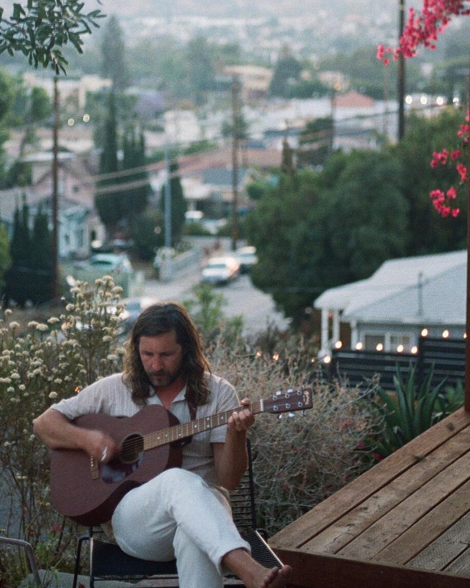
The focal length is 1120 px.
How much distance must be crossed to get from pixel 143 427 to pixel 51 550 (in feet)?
4.97

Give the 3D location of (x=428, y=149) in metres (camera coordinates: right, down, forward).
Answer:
(5.22, -3.90, 30.46)

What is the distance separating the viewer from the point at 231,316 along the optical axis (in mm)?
38465

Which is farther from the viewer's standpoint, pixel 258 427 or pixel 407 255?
pixel 407 255

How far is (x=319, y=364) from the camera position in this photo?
321 inches

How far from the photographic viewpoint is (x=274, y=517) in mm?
4859

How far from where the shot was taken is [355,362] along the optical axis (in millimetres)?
8292

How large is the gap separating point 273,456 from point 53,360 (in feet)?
3.50

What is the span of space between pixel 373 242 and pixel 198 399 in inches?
1066

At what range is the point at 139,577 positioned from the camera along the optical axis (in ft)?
10.9

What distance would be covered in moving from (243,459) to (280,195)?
28.9 metres

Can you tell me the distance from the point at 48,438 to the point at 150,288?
162 feet

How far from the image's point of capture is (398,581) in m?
3.37

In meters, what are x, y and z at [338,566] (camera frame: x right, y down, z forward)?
(0.32, 0.83, 3.46)

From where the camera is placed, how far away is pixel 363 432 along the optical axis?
5379mm

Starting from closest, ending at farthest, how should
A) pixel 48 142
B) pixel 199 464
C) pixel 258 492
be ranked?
pixel 199 464
pixel 258 492
pixel 48 142

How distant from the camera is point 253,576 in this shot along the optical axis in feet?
8.76

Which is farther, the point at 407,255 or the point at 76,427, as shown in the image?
the point at 407,255

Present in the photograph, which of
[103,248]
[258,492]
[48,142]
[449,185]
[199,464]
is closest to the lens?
[199,464]

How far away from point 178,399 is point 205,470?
21 cm

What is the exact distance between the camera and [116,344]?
528 cm

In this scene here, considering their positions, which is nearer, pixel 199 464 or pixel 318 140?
pixel 199 464

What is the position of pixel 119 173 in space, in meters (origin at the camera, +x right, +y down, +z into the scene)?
(-5.90, -6.17, 57.10)
